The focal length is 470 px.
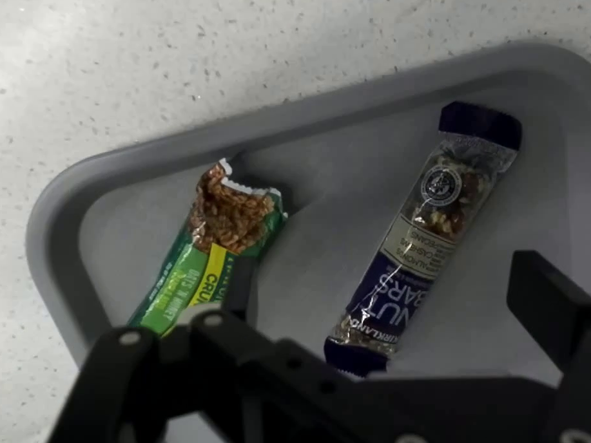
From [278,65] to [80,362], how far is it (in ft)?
0.629

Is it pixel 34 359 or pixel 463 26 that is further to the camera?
pixel 34 359

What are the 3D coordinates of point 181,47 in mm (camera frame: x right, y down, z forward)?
(-54, -83, 223)

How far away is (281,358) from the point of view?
0.302 ft

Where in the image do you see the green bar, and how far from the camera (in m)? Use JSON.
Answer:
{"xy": [162, 295], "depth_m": 0.236}

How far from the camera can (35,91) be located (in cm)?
22.7

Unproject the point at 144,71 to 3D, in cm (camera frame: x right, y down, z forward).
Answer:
(-7.3, -7.2, 22.6)

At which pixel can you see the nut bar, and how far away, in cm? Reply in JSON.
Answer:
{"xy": [419, 243], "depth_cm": 24.3}

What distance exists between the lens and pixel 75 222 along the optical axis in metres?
0.245

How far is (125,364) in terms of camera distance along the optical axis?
97mm

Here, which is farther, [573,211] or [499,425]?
[573,211]

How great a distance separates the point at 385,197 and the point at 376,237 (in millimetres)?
24

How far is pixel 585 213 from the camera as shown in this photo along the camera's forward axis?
25.5cm

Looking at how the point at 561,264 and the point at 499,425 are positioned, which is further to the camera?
the point at 561,264

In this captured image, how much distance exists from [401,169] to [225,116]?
0.095m

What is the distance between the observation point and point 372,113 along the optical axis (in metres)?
0.227

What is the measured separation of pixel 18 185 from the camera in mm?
242

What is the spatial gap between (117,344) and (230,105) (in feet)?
0.509

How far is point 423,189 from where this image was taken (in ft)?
0.786
